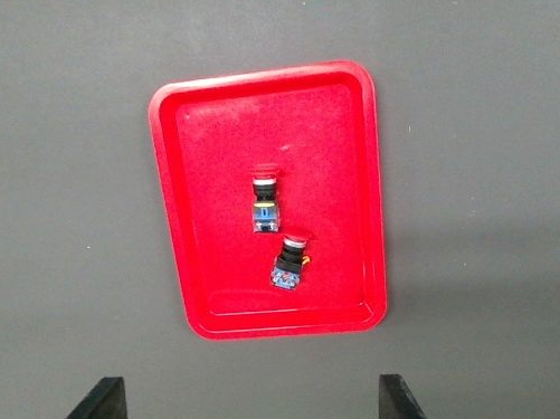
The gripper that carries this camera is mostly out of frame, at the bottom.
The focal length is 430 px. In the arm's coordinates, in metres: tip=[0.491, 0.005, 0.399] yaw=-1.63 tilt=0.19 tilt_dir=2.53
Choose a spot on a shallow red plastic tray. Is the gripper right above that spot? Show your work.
Shallow red plastic tray: at (361, 190)
Going straight down, the gripper lands at: (304, 211)
Offset right in the image ≈ 0.070 m
Offset up in the image ≈ 0.028 m
Image right, in the arm's axes = (cos(yaw), sin(yaw)) = (cos(-1.63), sin(-1.63)) = (-0.059, -0.998)
Image up, in the arm's axes = (-sin(yaw), cos(yaw)) = (0.998, -0.059)
Move = offset right × image right + offset up × image up = 0.070 × (-0.059, -0.998) + 0.028 × (0.998, -0.059) = (0.024, -0.072) m
Goal = tip + move = (0.491, 0.005) + (0.024, -0.072) = (0.515, -0.067) m
Length of the move = √(0.024² + (-0.072)²) = 0.076 m
Lined up (within 0.02 m)? 0.076 ≥ 0.02, so no
